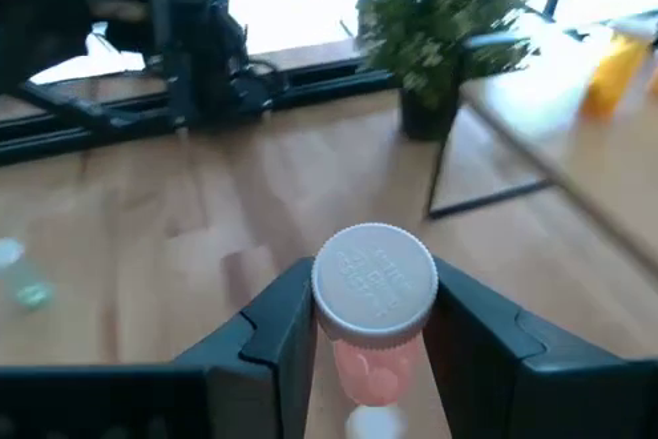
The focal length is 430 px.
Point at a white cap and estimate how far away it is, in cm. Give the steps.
Pixel: (374, 274)
Endpoints: (313, 286), (436, 286)
Size in pixels = 436 - 313 = 123 px
Real size ≈ 2.5 cm
Depth = focal length × real size / size in pixels = 430 × 2.5 / 123 = 8.7 cm
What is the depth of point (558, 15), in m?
2.780
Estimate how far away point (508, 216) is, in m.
0.436
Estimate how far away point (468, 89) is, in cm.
32.6
